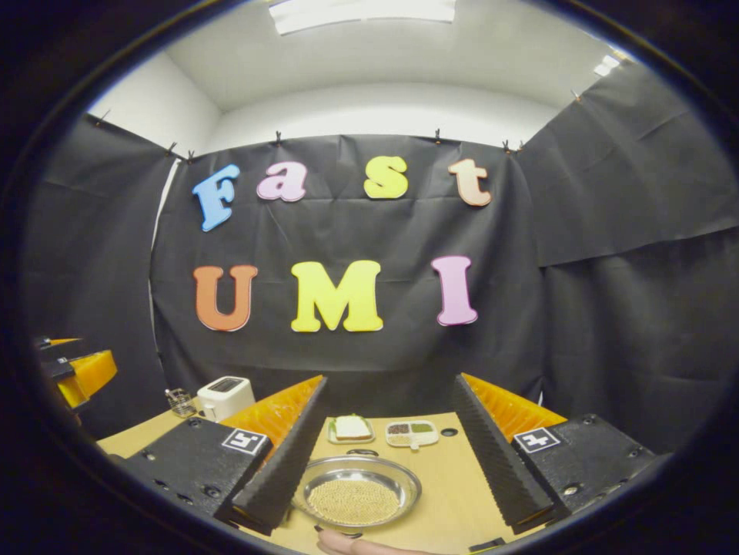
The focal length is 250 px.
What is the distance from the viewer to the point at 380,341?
944mm

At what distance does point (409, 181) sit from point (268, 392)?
1228 millimetres

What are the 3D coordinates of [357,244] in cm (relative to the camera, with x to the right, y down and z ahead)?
(-5.1, -15.5, 103.2)

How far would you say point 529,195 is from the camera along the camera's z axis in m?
0.995

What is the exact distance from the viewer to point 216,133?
1.108 m

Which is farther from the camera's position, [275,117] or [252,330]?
[275,117]

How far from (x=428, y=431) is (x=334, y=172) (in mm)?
1280

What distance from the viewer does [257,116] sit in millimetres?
1206

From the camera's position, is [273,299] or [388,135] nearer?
[273,299]

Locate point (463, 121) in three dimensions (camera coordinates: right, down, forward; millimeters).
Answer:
(569, -1138, 1204)

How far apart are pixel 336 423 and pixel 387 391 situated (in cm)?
29.0

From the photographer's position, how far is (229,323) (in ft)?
2.928

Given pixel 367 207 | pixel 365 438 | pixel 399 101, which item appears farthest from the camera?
pixel 399 101

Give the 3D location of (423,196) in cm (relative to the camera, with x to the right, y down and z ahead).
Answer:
(24.4, -42.5, 106.8)

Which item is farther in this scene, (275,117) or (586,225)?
(275,117)

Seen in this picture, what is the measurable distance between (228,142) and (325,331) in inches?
54.16

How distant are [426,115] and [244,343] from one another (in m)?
1.731

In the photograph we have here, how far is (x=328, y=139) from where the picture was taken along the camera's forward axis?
1.135 m

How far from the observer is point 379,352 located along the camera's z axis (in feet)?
3.059

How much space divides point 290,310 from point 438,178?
955mm

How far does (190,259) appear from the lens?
2.833ft

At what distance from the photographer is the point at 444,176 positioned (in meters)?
1.083

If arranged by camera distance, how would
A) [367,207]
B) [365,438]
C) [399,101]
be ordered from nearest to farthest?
[365,438] < [367,207] < [399,101]
